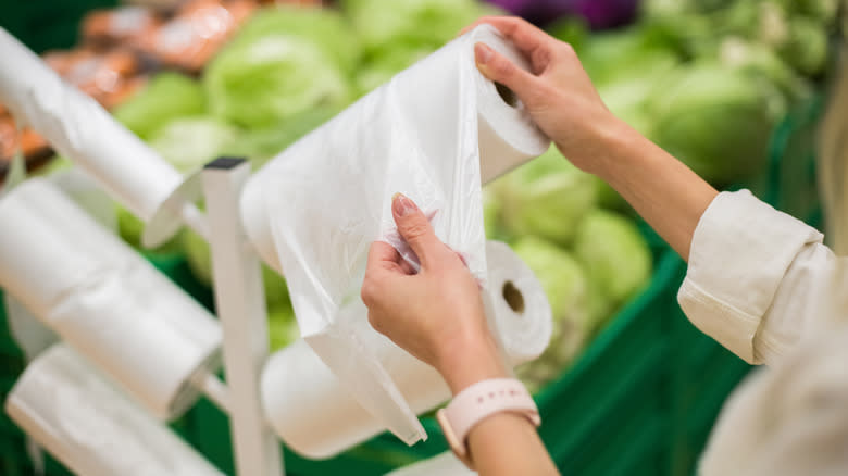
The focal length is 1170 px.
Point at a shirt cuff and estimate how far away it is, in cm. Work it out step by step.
Position in the image: (738, 266)
Endpoints: (714, 338), (760, 201)
Size in the image = √((760 - 714)² + (338 - 201)²) = 145 px
True size ≈ 11.6 cm
Distance from the camera = focal length × true size / size in the image = 1170 × 11.6 / 145 = 93.6 cm
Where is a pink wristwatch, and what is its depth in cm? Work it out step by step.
Position in the image: (483, 409)
Endpoints: (443, 430), (525, 388)
Size in the image = √((525 - 443)² + (430 - 388)²) = 92 px
True size ≈ 6.2 cm
Distance from the camera = focal length × true size / size in the image = 1170 × 6.2 / 92 = 78.8 cm
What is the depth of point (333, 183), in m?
0.95
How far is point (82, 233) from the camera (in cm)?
109.5
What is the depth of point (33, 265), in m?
1.06
